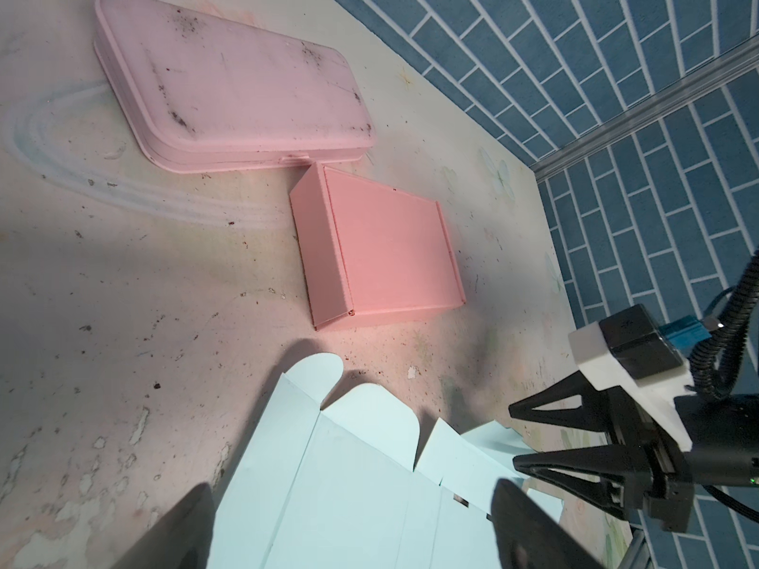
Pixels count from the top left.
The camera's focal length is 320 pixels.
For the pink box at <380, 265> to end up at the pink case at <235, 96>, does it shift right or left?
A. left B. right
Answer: A
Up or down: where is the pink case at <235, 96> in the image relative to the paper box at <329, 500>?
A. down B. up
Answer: B
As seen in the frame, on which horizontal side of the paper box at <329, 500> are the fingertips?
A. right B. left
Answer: A
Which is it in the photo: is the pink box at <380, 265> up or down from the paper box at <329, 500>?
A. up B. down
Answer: A
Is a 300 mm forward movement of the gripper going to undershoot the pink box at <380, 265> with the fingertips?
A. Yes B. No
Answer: B
